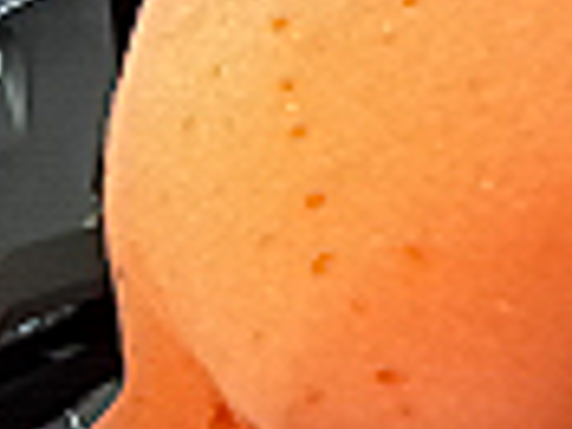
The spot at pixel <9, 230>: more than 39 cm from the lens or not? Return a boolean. True
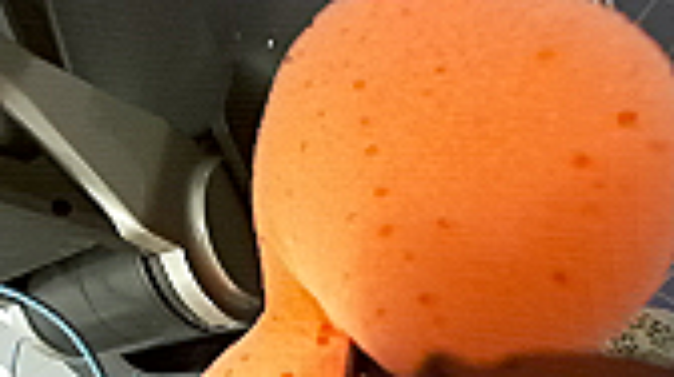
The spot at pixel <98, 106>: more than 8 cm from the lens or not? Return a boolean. True
